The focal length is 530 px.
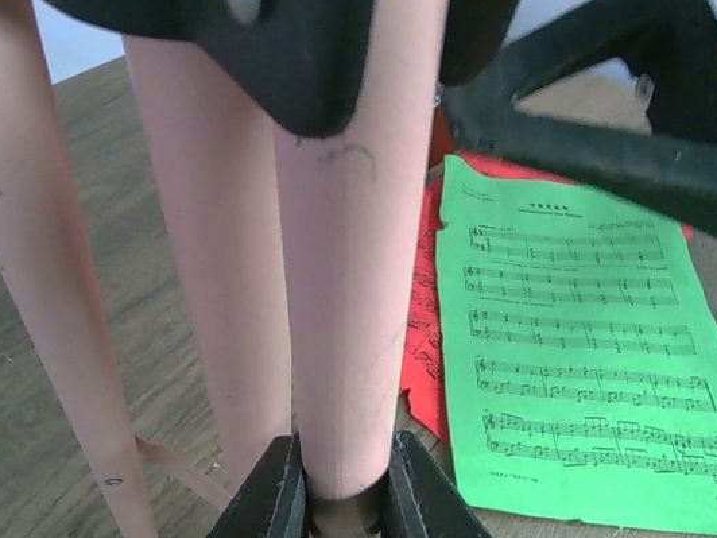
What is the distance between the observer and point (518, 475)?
318 millimetres

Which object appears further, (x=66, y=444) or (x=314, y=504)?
(x=66, y=444)

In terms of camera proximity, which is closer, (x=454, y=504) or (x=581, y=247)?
(x=454, y=504)

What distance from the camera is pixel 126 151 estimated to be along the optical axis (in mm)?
484

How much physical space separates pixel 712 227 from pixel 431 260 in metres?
0.301

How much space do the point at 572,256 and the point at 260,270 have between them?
40.6 cm

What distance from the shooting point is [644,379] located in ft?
1.221

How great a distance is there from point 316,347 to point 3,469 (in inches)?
12.78

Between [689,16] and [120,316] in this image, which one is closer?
[689,16]

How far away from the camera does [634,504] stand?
0.316 m

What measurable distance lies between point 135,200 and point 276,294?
15.75 inches

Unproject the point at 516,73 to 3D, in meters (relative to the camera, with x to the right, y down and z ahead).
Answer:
(0.035, -0.043, 0.117)

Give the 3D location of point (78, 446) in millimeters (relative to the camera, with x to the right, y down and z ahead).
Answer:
(-168, 107, 309)

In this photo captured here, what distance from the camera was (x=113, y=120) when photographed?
1.683 feet

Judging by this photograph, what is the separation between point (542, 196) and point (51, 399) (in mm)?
423

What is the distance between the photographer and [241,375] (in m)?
0.102

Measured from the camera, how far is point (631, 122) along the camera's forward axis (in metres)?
0.586

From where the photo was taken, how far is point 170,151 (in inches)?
2.84

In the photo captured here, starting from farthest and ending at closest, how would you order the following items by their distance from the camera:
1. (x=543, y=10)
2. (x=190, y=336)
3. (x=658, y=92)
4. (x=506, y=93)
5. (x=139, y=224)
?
(x=543, y=10), (x=139, y=224), (x=190, y=336), (x=658, y=92), (x=506, y=93)

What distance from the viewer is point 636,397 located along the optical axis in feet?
1.190

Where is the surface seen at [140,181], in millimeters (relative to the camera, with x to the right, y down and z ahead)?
(-193, -78, 461)

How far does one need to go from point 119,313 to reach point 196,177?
336 millimetres

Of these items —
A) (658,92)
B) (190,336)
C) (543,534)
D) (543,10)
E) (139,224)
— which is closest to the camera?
(658,92)
